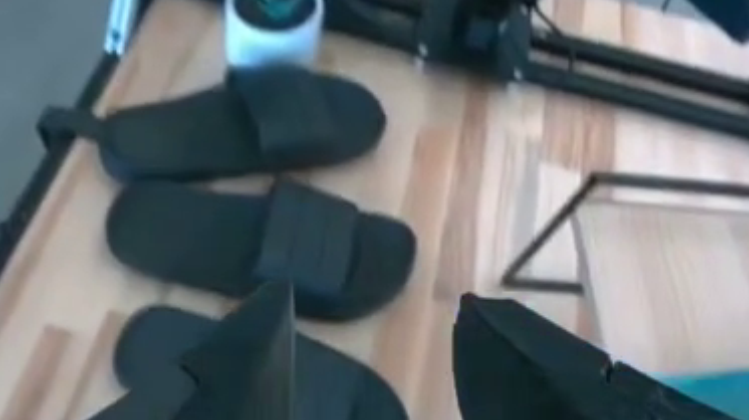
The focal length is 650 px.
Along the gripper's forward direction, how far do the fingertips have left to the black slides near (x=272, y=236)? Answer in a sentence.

The black slides near (x=272, y=236) are 38.4 centimetres ahead.

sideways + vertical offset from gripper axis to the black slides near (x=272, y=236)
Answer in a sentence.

You'd move 4.5 centimetres to the left and 16.5 centimetres down.

